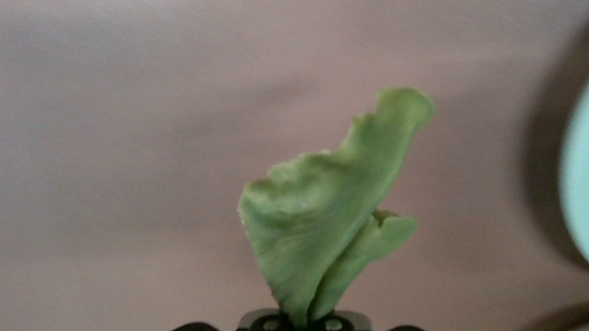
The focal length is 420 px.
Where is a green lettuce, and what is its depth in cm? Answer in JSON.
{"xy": [323, 209], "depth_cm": 12.1}
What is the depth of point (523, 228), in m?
0.26
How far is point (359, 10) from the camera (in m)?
0.22
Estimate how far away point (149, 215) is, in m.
0.26
